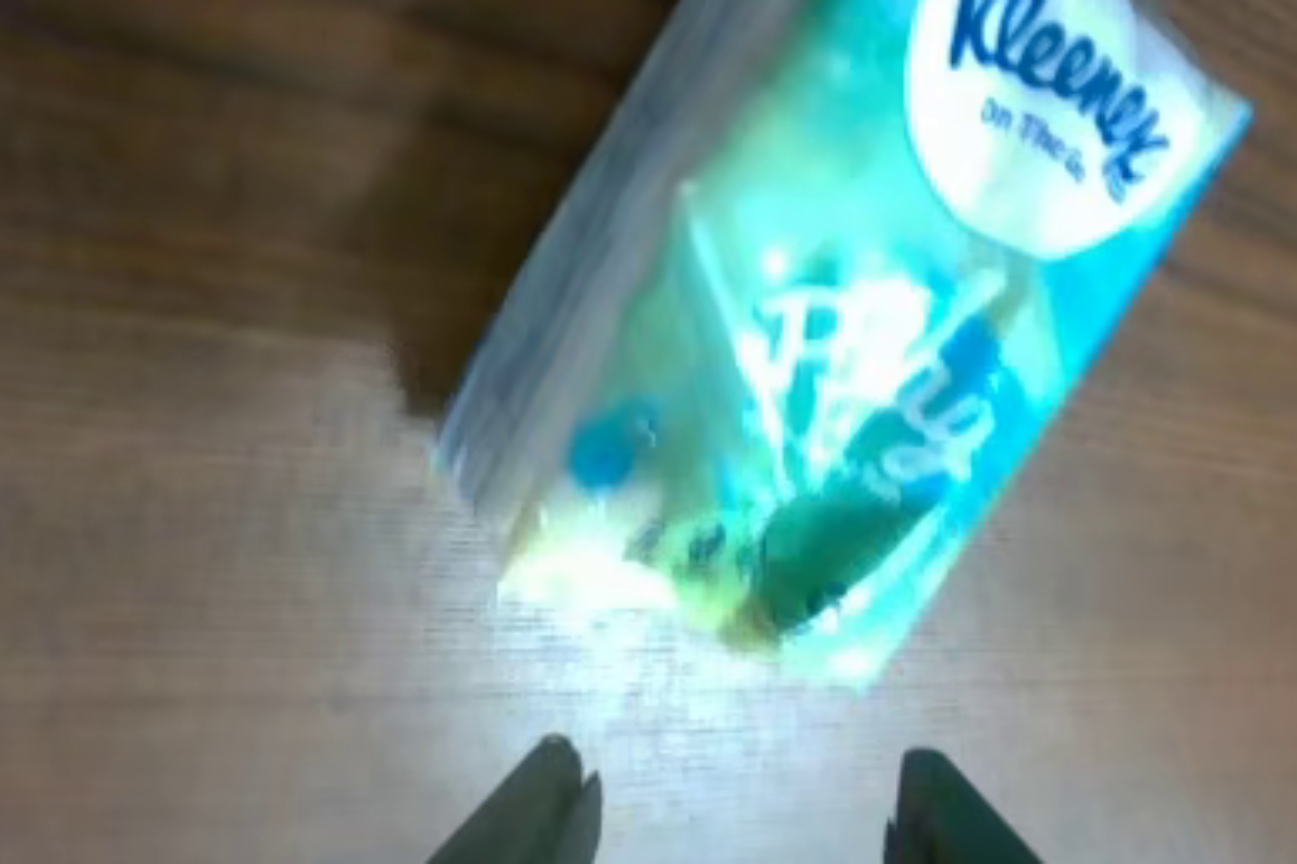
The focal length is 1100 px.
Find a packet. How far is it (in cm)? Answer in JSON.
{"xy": [918, 139], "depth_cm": 8.9}
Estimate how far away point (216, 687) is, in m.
0.121
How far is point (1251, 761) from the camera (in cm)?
23.5
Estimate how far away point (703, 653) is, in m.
0.150
